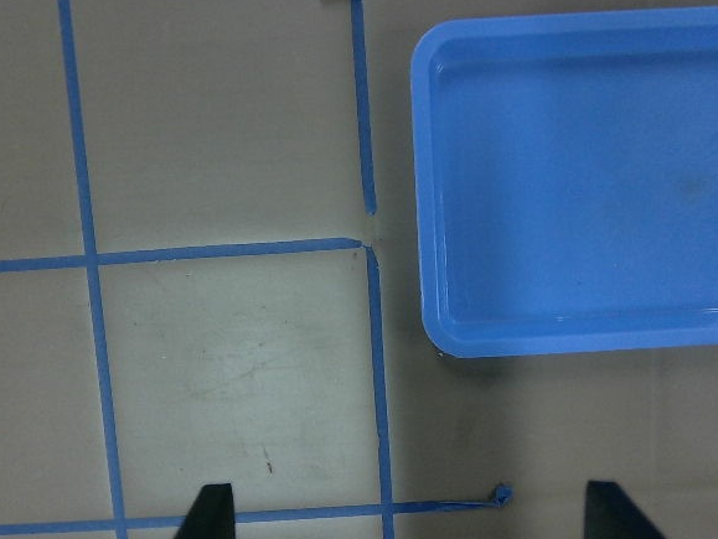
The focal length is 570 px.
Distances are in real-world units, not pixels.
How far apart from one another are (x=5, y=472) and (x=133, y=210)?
10.51 inches

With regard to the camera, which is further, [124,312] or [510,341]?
[124,312]

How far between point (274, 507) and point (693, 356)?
0.394m

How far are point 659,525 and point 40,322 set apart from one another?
581 millimetres

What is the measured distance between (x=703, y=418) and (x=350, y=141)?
1.292ft

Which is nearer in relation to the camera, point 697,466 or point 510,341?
point 510,341

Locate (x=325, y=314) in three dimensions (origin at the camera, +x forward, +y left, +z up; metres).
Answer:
(0.499, 0.029, -0.039)

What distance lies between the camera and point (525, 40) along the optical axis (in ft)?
1.481

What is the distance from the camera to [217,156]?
1.610 feet

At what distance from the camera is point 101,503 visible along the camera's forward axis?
519 millimetres

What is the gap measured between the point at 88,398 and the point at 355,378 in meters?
0.237

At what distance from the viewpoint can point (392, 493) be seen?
0.511 m

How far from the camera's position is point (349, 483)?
1.679 feet

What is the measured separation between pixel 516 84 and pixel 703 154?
0.169 metres

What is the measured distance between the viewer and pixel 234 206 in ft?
1.620

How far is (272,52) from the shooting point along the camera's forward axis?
1.583 ft

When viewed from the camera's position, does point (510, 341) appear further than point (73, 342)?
No

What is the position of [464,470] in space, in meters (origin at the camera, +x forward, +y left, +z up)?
(0.508, -0.094, -0.180)

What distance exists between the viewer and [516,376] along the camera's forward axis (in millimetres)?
499

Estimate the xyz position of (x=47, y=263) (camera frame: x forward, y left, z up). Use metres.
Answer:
(0.502, 0.270, 0.005)

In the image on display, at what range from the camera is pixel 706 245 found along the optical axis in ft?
1.588
